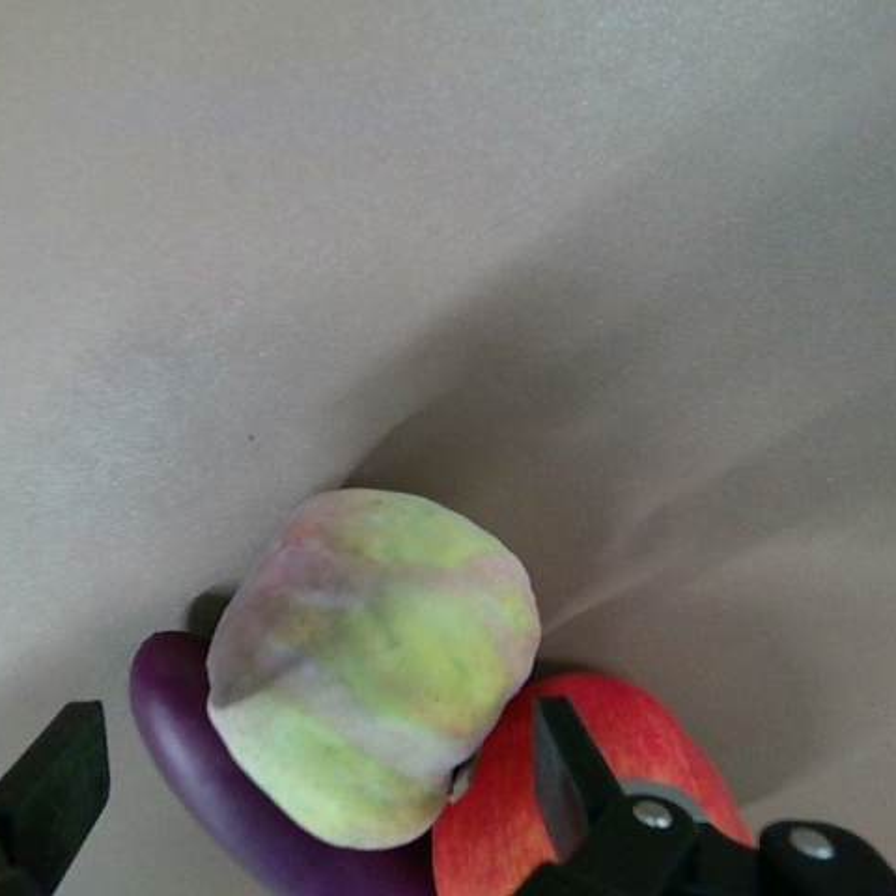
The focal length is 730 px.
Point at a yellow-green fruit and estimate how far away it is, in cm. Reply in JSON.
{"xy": [374, 644], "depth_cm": 14.6}
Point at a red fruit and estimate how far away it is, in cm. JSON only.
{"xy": [490, 835], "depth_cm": 15.8}
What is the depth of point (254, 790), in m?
0.18
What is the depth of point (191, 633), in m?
0.21
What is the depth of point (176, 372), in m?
0.19
